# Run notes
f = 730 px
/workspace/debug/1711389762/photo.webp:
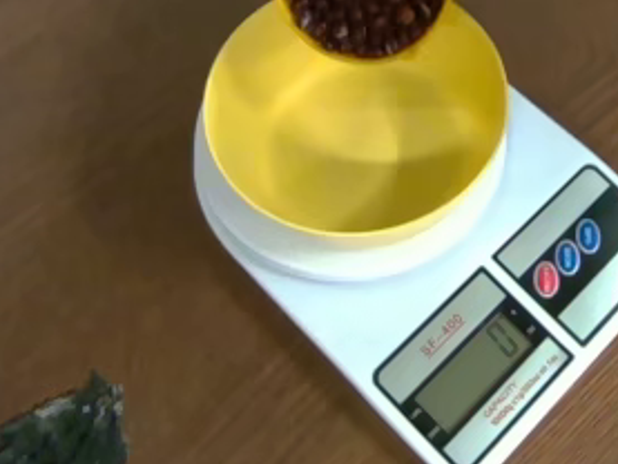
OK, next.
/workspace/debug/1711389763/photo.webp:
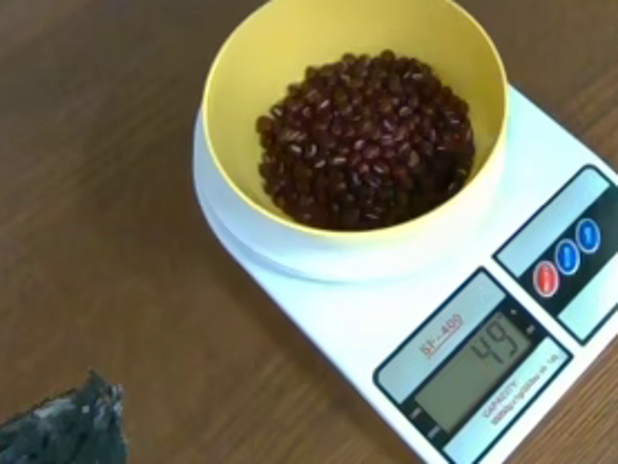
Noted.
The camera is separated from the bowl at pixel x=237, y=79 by 31.4 cm.
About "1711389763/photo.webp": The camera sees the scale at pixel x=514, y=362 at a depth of 30.1 cm.
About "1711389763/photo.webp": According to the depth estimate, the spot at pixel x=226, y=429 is 33.1 cm from the camera.
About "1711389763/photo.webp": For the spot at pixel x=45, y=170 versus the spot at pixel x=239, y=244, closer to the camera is the spot at pixel x=239, y=244.
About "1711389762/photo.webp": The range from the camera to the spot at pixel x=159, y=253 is 36.9 cm.
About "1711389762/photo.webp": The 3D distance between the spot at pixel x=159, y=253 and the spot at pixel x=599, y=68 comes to 24.4 cm.
